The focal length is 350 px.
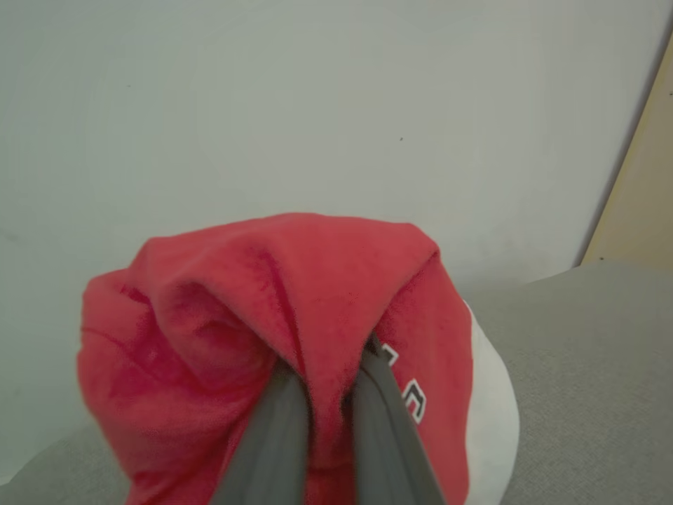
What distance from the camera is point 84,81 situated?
34.8 cm

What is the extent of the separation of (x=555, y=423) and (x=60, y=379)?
0.583 m

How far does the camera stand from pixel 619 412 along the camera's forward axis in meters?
0.261

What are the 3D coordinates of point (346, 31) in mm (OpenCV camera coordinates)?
(12, -282, 451)

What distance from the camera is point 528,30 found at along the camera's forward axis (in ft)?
1.920

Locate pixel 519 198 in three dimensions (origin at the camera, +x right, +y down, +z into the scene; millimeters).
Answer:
(399, -117, 752)

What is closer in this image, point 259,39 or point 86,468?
point 86,468

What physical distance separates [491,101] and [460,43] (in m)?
0.122

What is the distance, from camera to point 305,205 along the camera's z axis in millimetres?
519

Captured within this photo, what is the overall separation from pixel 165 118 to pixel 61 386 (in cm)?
38.8

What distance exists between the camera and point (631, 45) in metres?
0.730

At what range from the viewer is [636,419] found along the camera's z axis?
0.255m

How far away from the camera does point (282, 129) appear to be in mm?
460

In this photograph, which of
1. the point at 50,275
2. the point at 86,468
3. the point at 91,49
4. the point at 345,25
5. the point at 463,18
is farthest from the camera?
the point at 463,18

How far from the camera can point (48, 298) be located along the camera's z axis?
15.79 inches

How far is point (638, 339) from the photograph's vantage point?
0.358 metres

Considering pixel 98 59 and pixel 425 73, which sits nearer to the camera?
pixel 98 59

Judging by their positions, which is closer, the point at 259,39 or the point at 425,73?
the point at 259,39

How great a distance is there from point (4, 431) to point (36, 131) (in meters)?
0.408

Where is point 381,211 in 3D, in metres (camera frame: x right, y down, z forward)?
(0.076, -0.069, 0.590)

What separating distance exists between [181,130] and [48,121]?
12.8 cm

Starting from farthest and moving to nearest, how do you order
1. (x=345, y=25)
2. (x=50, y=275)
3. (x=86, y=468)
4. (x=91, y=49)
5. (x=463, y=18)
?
1. (x=463, y=18)
2. (x=345, y=25)
3. (x=50, y=275)
4. (x=91, y=49)
5. (x=86, y=468)

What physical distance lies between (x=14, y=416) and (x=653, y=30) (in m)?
1.391
